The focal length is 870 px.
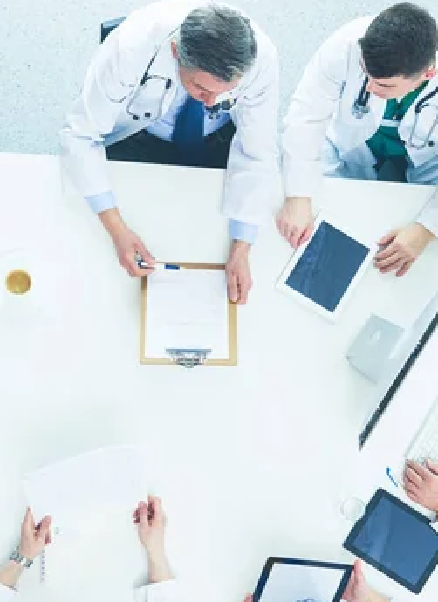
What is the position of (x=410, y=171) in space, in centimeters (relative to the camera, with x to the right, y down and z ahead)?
(47, -32, 213)

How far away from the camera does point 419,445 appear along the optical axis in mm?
1785

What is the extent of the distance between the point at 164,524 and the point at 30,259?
1.94 feet

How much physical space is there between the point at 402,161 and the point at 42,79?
1043mm

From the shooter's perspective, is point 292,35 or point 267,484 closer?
point 267,484

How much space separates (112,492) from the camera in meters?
1.71

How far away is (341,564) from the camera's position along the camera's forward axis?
174 cm

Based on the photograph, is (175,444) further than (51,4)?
No

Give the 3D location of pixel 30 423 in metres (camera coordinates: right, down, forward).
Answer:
(-0.37, 0.24, 1.75)

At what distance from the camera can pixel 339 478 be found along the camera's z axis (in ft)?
5.82

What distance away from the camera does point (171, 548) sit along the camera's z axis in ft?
5.71

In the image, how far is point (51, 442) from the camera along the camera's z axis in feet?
5.72

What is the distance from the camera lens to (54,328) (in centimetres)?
177

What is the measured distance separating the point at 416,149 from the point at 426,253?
0.29 metres

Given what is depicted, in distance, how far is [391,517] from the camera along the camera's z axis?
1.75 m

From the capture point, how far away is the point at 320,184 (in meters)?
1.84

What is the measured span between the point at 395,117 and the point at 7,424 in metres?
1.05

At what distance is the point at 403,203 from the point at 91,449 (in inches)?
32.9

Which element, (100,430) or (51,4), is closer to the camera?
(100,430)

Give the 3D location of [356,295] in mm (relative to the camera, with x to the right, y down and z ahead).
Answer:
(291, -11, 1819)

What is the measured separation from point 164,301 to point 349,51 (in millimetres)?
628
